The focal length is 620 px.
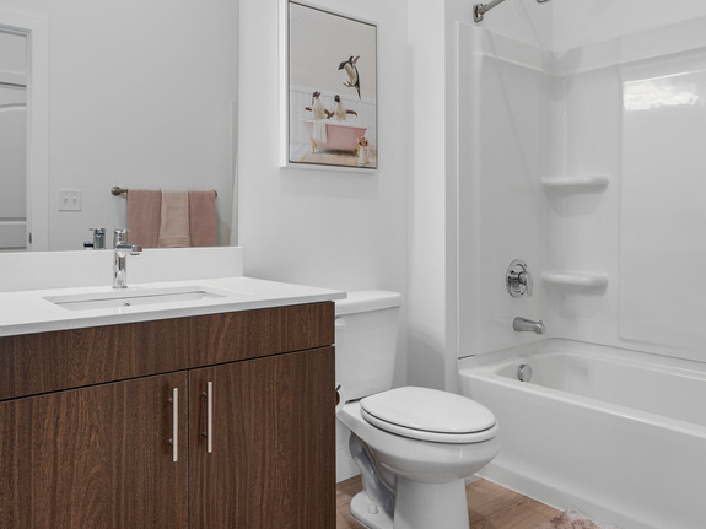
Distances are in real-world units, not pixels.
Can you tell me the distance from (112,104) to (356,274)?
1.09m

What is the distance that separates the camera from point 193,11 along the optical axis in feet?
6.27

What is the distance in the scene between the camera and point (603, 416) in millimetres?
2068

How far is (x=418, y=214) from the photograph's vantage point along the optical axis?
8.39 feet

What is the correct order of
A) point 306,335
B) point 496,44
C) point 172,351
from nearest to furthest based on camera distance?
point 172,351 → point 306,335 → point 496,44

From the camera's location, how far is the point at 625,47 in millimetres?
2610

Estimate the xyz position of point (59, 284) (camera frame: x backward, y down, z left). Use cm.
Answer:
(-169, 5, 81)

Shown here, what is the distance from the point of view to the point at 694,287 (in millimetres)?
2489

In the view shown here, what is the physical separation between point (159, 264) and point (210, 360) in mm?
572

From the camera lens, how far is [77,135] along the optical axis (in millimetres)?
1710

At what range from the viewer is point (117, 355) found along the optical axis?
1277mm

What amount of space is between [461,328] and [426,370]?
225 millimetres

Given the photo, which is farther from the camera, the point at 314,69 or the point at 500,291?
the point at 500,291

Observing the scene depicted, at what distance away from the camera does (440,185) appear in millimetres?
2445

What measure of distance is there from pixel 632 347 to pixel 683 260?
423 millimetres

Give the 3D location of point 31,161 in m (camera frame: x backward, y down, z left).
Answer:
(-1.64, -0.28, 0.87)

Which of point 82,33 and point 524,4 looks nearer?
point 82,33

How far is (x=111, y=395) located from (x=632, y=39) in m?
2.45

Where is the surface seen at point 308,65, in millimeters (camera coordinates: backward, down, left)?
(-2174, -715, 159)

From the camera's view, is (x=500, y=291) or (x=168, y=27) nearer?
(x=168, y=27)

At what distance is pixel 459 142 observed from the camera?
8.00ft

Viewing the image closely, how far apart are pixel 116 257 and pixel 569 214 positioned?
79.5 inches

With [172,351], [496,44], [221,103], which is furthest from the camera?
[496,44]
